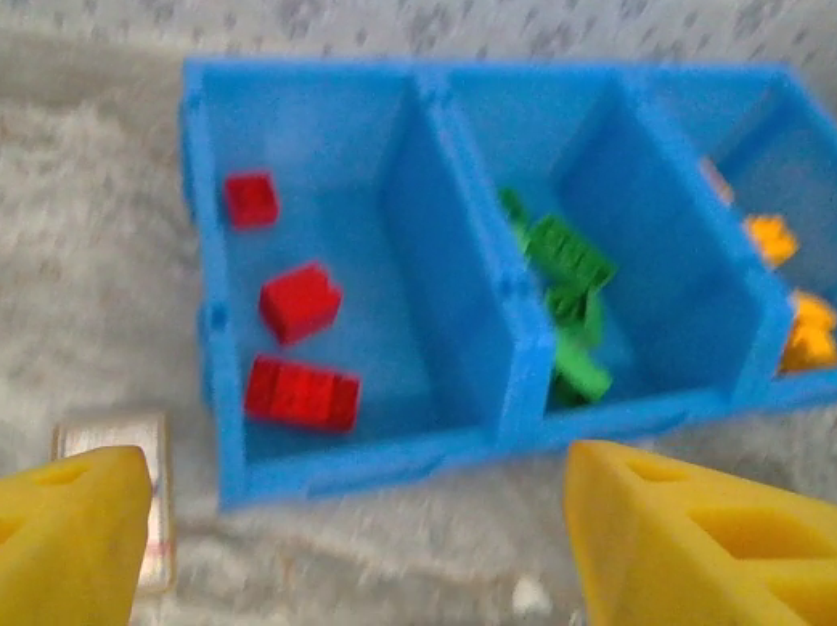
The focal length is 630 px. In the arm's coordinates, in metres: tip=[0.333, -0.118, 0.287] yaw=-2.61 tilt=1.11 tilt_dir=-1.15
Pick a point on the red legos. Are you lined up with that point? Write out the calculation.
Red legos: at (298, 302)
Spot straight below the gripper: below the image
Gap right in the image: about 0.014 m
Gap up in the image: about 0.172 m
Image right, in the arm's axes = (cos(yaw), sin(yaw)) = (cos(-2.61), sin(-2.61)) = (-0.862, -0.507)
Image up, in the arm's axes = (-sin(yaw), cos(yaw)) = (0.507, -0.862)
Move = gap right * image right + gap up * image up = 0.014 * (-0.862, -0.507) + 0.172 * (0.507, -0.862) = (0.075, -0.155) m
Goal = tip + move = (0.333, -0.118) + (0.075, -0.155) = (0.408, -0.273) m
Distance to move = sqrt(0.075^2 + (-0.155)^2) = 0.172 m
Lined up (within 0.02 m)? 0.172 >= 0.02, so no
